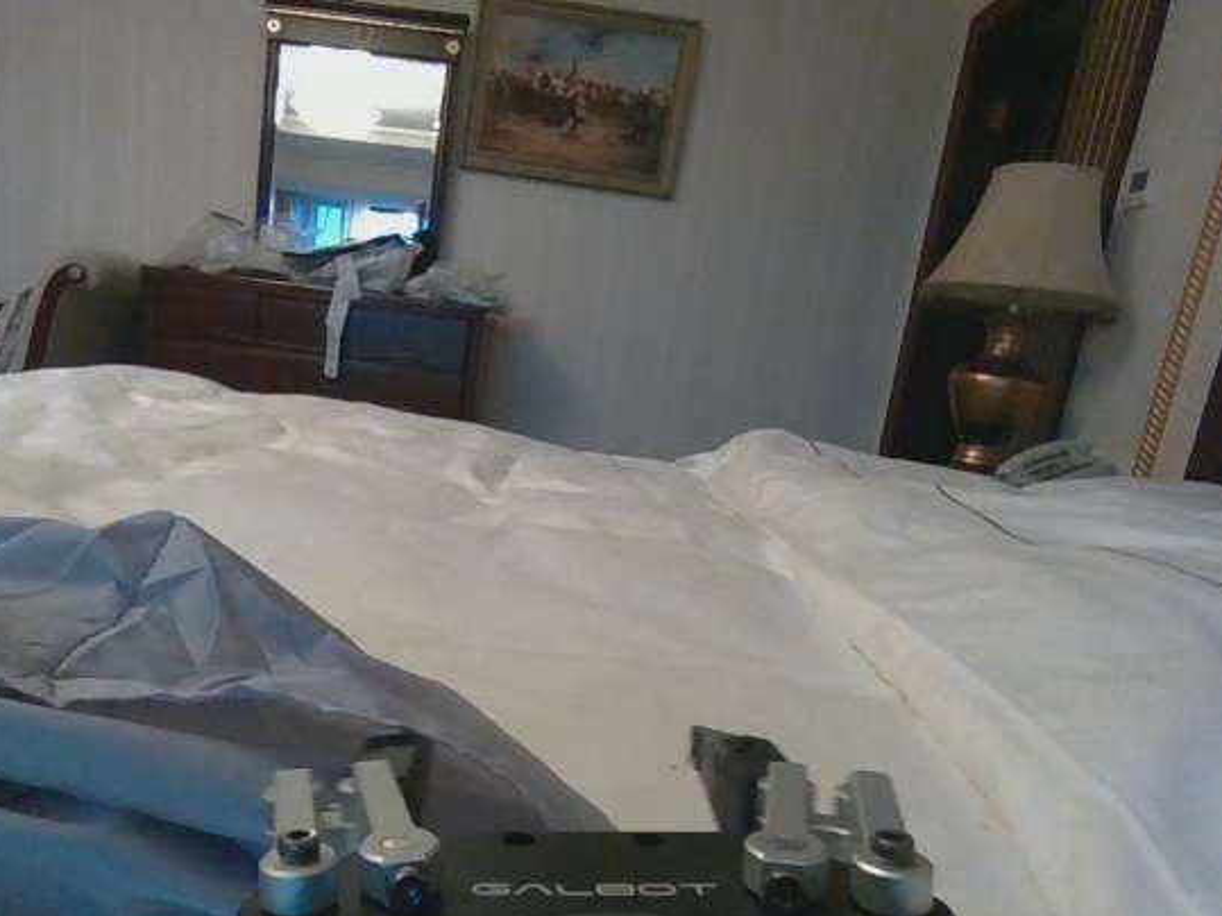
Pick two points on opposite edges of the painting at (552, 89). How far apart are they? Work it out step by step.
True size ≈ 77.9 cm
Endpoints: (478, 78), (686, 110)
Size in the image = √((686 - 478)² + (110 - 78)²) = 210 px
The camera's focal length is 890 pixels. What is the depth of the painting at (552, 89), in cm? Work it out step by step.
Depth = focal length × true size / size in the image = 890 × 77.9 / 210 = 330.1 cm
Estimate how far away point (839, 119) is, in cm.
325.3
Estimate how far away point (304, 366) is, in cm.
303.7
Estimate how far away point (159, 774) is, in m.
0.186
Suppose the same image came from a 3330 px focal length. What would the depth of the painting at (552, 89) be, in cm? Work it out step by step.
Depth = focal length × true size / size in the image = 3330 × 77.9 / 210 = 1235.3 cm
